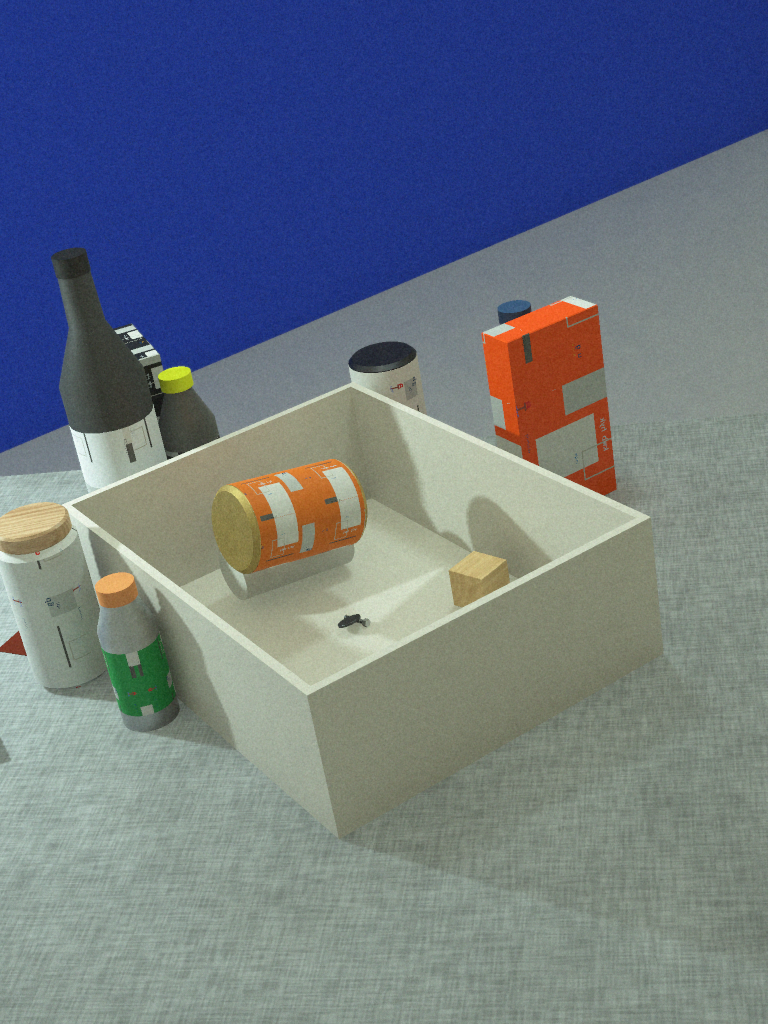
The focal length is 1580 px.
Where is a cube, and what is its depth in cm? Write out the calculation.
Position in the image: (477, 577)
Edges: (451, 588), (505, 560)
Size in pixels = √((505 - 451)² + (588 - 560)²) = 61 px
Real size ≈ 5.0 cm
Distance = focal length · real size / size in pixels = 1580 · 5.0 / 61 = 129.5 cm
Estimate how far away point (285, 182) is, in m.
4.166
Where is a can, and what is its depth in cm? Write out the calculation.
Position in the image: (288, 515)
Edges: (214, 535), (363, 493)
Size in pixels = √((363 - 214)² + (535 - 493)²) = 155 px
Real size ≈ 12.7 cm
Distance = focal length · real size / size in pixels = 1580 · 12.7 / 155 = 129.5 cm
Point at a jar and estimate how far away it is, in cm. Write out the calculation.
Position in the image: (51, 595)
Edges: (25, 505), (78, 687)
Size in pixels = √((78 - 25)² + (687 - 505)²) = 190 px
Real size ≈ 15.5 cm
Distance = focal length · real size / size in pixels = 1580 · 15.5 / 190 = 128.9 cm
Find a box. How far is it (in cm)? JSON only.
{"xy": [553, 392], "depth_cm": 136.8}
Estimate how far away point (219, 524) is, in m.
1.288
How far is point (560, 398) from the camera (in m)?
1.374
